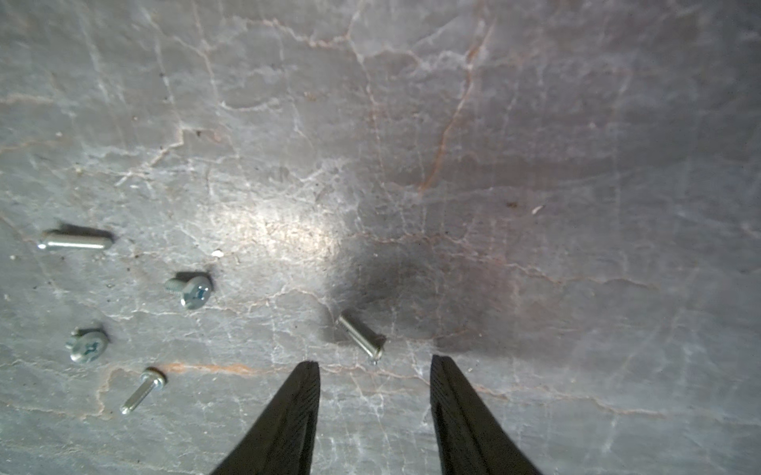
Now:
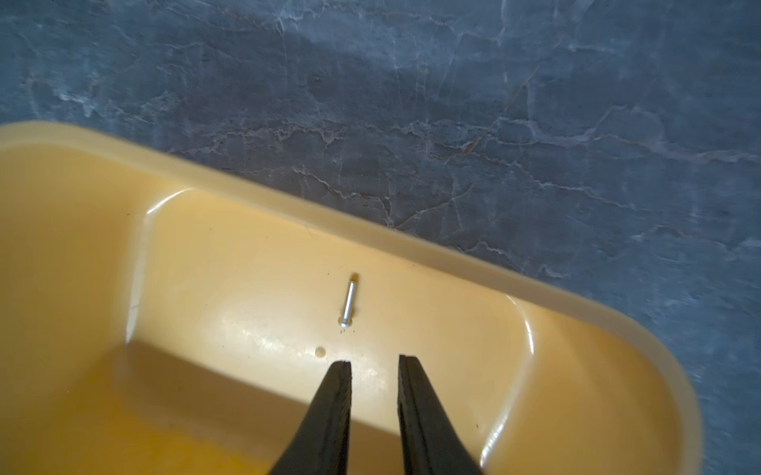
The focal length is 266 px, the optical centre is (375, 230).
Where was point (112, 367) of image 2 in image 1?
out of view
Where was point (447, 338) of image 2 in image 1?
out of view
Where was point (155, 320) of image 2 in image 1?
out of view
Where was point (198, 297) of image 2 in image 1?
out of view
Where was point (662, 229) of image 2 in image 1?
out of view
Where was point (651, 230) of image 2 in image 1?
out of view
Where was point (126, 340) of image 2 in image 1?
out of view
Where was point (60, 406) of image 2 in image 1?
out of view
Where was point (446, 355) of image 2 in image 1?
out of view
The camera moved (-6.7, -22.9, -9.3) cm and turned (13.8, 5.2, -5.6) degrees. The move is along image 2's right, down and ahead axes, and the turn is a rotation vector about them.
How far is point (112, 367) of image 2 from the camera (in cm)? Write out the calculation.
In image 1: out of view, so can't triangulate
Estimated depth ≈ 14.9 cm
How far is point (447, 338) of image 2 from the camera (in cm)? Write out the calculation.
In image 1: out of view, so can't triangulate
Estimated depth ≈ 14.5 cm
